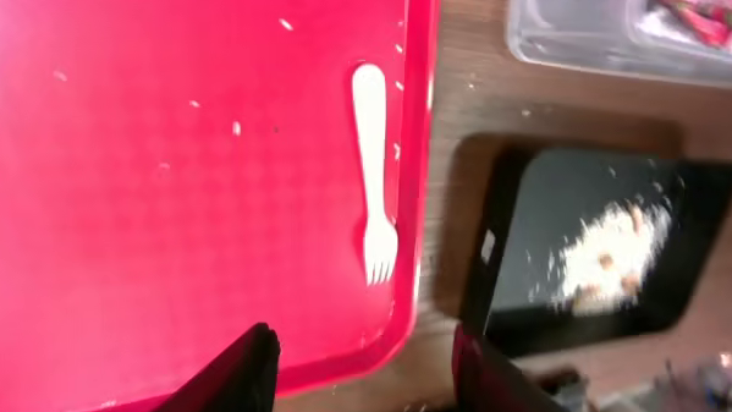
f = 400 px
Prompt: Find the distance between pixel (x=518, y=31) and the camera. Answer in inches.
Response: 11.1 in

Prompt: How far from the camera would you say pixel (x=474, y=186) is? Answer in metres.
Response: 0.315 m

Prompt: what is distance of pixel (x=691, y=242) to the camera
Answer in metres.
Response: 0.415 m

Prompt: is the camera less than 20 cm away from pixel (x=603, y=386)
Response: no

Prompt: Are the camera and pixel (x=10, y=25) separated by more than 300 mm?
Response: no

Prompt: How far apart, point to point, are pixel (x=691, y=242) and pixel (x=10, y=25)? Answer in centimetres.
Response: 57.6 cm

